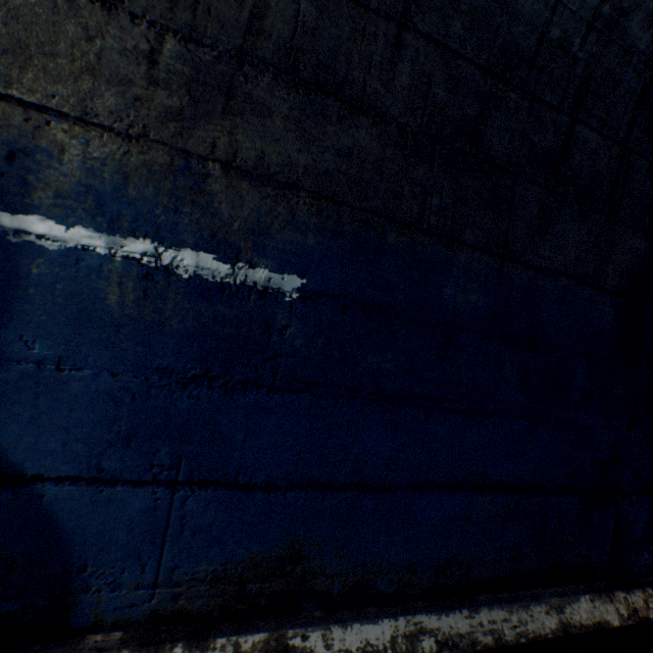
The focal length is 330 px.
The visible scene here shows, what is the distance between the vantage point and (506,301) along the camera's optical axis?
4.51ft

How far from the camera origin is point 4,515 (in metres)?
0.87

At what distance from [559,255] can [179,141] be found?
62.0 inches

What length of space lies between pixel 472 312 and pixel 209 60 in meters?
1.25

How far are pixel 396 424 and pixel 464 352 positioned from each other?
0.41 m

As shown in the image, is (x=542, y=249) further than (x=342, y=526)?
Yes

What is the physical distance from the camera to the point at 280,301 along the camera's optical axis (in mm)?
1076

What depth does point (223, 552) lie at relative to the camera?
105cm

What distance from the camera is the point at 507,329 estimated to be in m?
1.38

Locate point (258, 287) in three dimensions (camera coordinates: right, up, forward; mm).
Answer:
(-219, 127, 1053)

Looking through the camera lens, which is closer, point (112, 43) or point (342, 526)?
point (112, 43)

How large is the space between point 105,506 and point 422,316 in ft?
3.91

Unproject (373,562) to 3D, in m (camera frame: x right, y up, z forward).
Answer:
(0.18, -0.89, 1.23)

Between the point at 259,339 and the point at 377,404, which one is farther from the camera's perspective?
the point at 377,404

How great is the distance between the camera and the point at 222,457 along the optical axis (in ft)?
3.41

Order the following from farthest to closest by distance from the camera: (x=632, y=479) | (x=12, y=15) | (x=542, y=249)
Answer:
(x=632, y=479), (x=542, y=249), (x=12, y=15)

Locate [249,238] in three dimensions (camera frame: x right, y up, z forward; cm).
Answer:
(-24, 28, 104)

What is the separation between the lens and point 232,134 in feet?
3.31

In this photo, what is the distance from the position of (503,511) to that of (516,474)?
6.6 inches

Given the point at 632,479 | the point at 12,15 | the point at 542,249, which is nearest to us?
the point at 12,15

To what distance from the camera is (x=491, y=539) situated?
1401mm

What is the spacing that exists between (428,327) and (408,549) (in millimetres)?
870

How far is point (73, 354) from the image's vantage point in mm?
904
